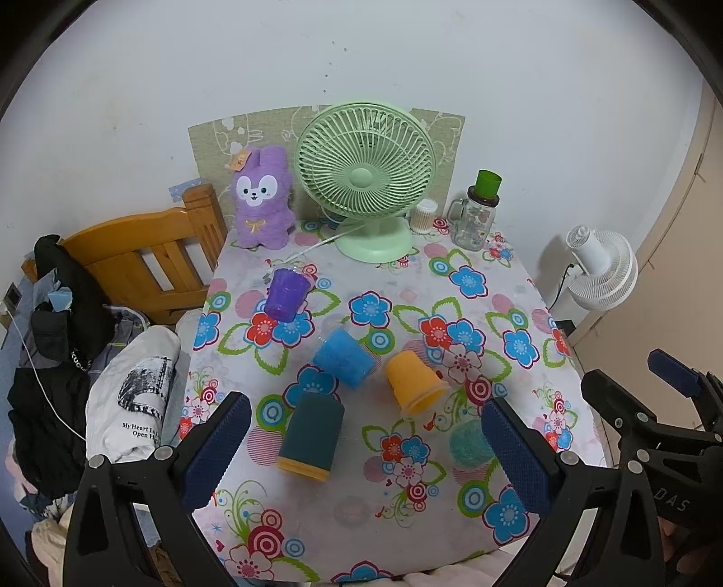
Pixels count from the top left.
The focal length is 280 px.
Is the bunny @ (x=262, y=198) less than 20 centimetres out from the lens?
no
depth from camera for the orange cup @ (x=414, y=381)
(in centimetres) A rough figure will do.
35 centimetres
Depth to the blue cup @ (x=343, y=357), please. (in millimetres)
372 millimetres
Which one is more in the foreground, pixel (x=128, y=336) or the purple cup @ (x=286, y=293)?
the purple cup @ (x=286, y=293)
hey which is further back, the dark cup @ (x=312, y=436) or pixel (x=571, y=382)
pixel (x=571, y=382)
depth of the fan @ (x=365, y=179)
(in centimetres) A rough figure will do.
37 centimetres
